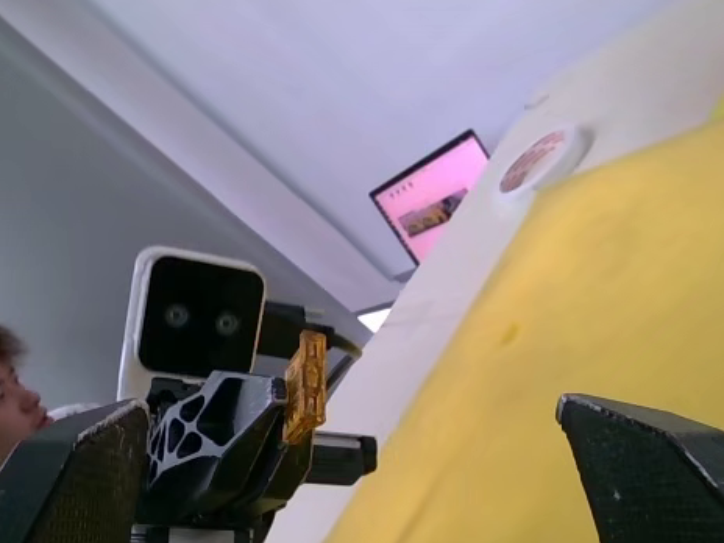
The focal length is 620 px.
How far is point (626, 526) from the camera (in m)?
0.09
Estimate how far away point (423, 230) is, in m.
1.16
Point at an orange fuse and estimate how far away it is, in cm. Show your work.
Position in the image: (308, 389)
Opposite edges: (305, 436), (308, 330)
Span in pixels = √((308 - 305)² + (436 - 330)²) = 106 px
Actual span ≈ 2.2 cm
Depth = focal length × actual span / span in pixels = 620 × 2.2 / 106 = 12.9 cm
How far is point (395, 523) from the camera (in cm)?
38.4
